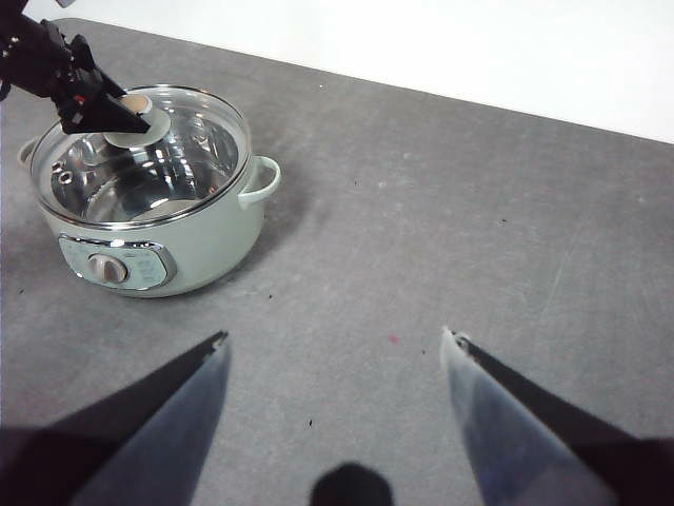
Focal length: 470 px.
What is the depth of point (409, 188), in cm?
70.2
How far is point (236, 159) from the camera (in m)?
0.557
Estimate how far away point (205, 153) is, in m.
0.601
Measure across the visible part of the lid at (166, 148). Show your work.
Physical size ~ 23.0 cm
Edge pixels: (43, 204), (240, 115)
Size in pixels = sqrt((240 - 43)**2 + (204 - 115)**2) = 216 px
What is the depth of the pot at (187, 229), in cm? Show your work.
Physical size ~ 21.7 cm
Edge pixels: (56, 238), (249, 150)
Size in pixels = sqrt((249 - 56)**2 + (238 - 150)**2) = 212 px
Depth = focal length * physical size / size in pixels = 470 * 21.7 / 212 = 48.1 cm
